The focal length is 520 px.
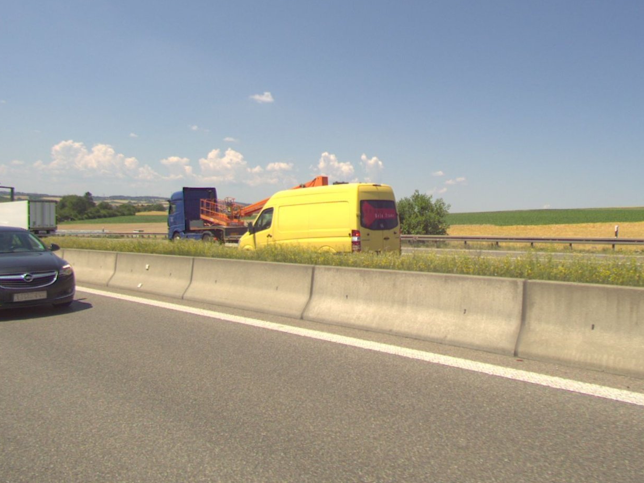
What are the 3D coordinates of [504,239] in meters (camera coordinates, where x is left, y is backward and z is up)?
(-9.78, -27.25, 0.06)

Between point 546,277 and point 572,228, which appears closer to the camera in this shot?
point 546,277

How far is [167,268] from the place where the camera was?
448 inches

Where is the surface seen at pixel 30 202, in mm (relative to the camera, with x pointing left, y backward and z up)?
(28828, -55234, 3872)

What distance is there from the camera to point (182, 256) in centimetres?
1143

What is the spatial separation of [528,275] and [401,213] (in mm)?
6476

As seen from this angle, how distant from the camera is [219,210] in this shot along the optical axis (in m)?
33.2

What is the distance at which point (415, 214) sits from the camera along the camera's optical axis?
1316 centimetres

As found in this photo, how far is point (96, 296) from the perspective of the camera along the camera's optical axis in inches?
462

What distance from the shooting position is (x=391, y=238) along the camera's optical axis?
12.8 meters

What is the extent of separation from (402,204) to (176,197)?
25.7 m

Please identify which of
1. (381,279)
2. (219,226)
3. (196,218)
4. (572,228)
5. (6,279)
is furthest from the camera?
(572,228)

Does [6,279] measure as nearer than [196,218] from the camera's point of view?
Yes

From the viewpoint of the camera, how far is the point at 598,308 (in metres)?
5.04

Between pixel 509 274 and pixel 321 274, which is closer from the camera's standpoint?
pixel 509 274

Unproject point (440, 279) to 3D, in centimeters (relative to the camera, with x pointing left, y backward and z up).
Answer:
(-150, -648, -47)

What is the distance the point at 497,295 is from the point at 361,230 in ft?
25.2

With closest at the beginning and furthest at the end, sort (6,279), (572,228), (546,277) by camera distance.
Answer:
(546,277), (6,279), (572,228)

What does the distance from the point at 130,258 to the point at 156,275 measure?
133 centimetres

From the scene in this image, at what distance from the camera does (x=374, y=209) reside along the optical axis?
43.2 feet

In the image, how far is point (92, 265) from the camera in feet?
46.5

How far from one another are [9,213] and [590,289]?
214 ft

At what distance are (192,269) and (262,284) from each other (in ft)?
7.48
